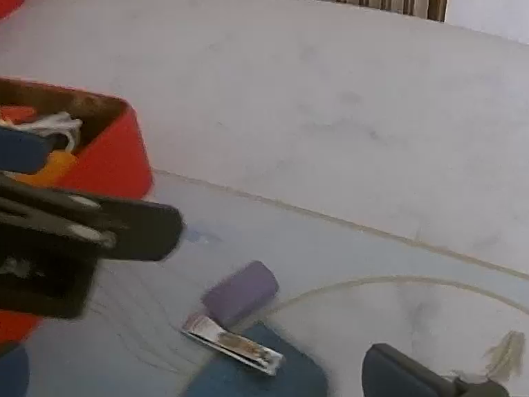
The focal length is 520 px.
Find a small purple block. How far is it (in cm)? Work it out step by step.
Location: (237, 296)
Opposite edges: (209, 315), (272, 273)
Span in pixels = √((272 - 209)² + (315 - 273)²) = 76 px
True span ≈ 4.0 cm
Distance from the camera = focal length × true span / span in pixels = 520 × 4.0 / 76 = 27.4 cm
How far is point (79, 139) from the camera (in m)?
0.352
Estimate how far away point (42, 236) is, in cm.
10.3
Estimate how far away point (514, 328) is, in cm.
23.5
